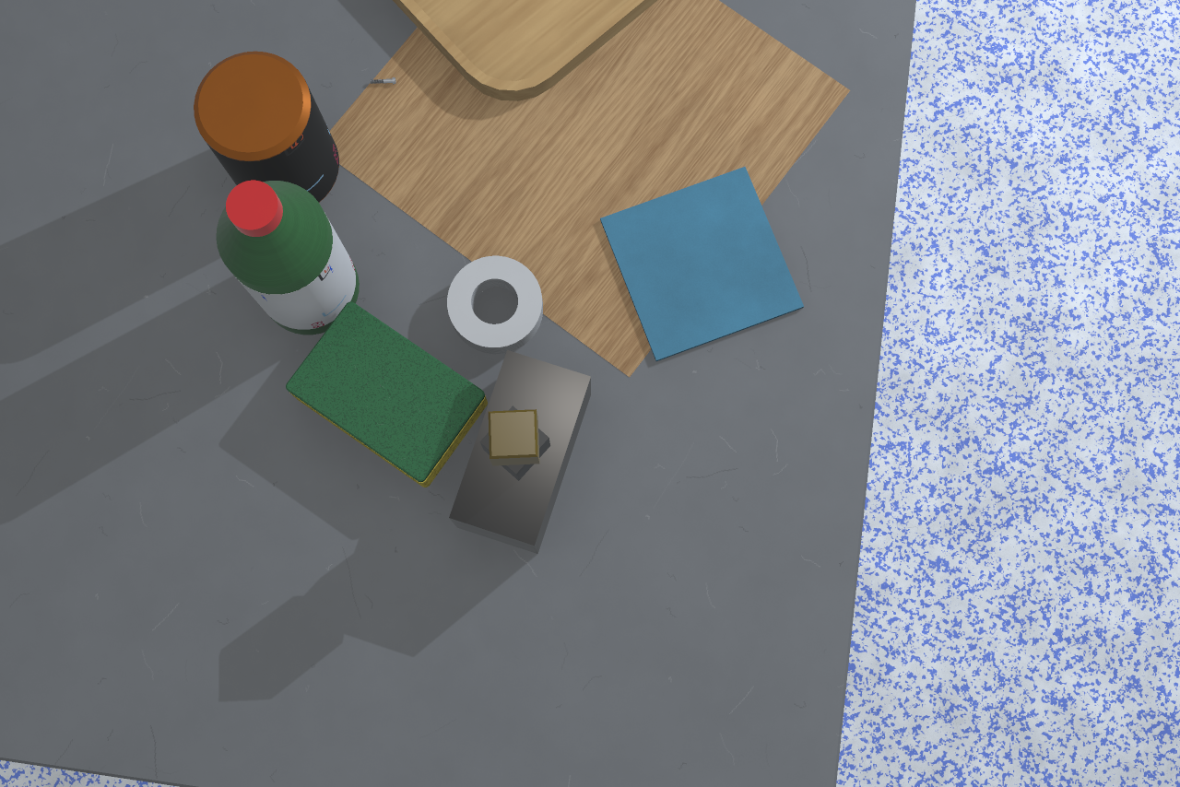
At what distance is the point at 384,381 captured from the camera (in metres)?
0.92

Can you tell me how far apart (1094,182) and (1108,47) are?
17.9 cm

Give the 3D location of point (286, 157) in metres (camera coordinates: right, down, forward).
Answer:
(-0.193, -0.150, 0.888)

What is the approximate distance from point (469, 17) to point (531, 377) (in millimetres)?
286

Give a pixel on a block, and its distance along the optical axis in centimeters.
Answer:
(536, 492), 88.5 centimeters

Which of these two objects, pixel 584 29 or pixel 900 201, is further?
pixel 900 201

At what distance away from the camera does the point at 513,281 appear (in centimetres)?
95.1

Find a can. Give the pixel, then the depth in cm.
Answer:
(265, 123), 87.8 cm

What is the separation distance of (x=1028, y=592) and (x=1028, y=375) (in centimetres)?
25.5

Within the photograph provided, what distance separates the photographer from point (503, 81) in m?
0.98

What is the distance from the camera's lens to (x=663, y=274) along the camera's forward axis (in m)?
0.97

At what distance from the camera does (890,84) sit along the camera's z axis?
100.1cm

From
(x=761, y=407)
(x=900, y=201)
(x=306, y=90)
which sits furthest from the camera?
(x=900, y=201)

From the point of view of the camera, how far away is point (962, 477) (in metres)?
1.63

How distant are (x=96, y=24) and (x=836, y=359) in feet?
1.91

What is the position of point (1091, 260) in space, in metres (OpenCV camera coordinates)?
(0.603, -0.160, 1.686)

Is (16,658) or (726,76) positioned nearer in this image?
(16,658)

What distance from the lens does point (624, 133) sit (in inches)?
39.10

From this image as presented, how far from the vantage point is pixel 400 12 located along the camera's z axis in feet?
3.32
